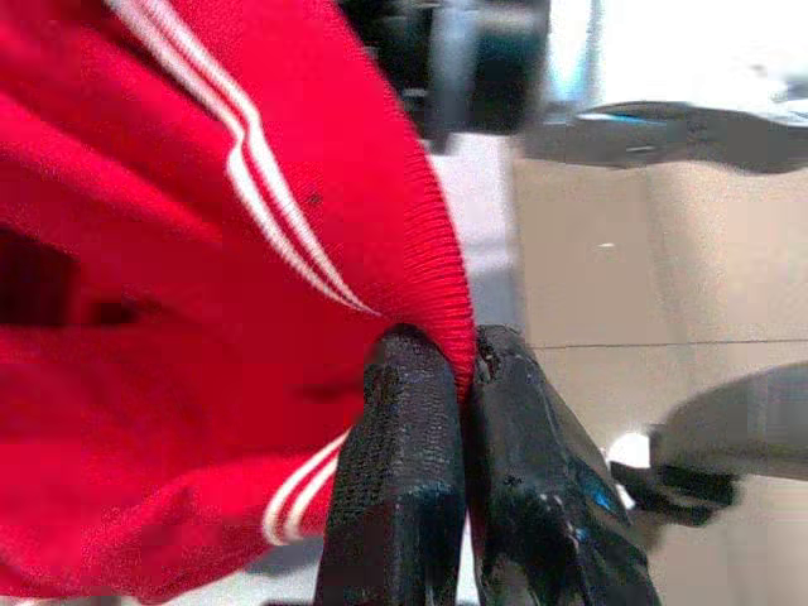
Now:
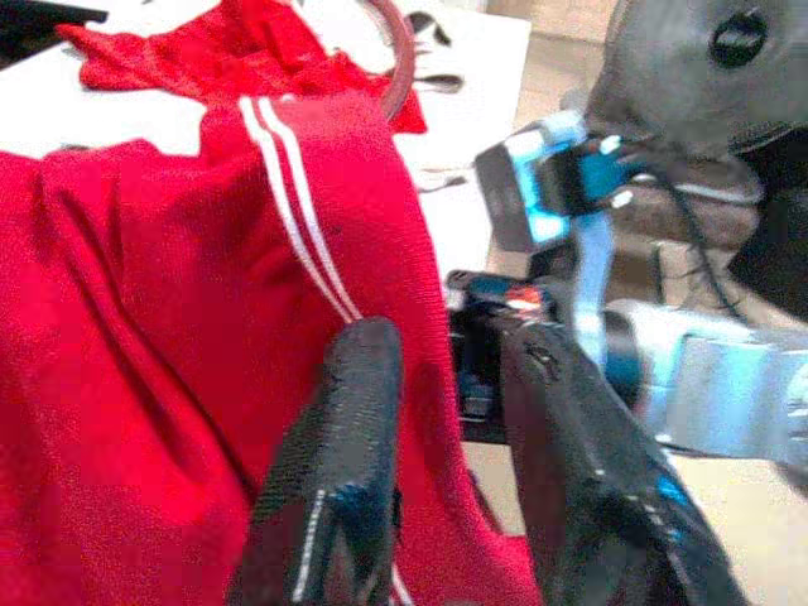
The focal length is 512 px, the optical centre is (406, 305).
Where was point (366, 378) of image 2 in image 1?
on the gripper
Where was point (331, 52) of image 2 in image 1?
out of view
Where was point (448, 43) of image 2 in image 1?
out of view
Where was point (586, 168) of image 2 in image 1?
out of view
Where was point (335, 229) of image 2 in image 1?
moved
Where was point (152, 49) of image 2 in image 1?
out of view
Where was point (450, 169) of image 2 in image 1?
out of view
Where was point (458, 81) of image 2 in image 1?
out of view
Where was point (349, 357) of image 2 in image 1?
on the gripper
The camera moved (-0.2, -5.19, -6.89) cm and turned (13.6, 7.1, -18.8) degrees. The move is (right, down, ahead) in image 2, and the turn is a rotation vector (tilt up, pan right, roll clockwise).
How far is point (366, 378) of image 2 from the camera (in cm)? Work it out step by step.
Same point in image 1: it moves with the camera, so can't triangulate
Depth by eye ≈ 7.3 cm
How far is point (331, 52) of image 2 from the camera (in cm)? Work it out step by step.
Same point in image 1: out of view, so can't triangulate
Depth by eye ≈ 72.4 cm
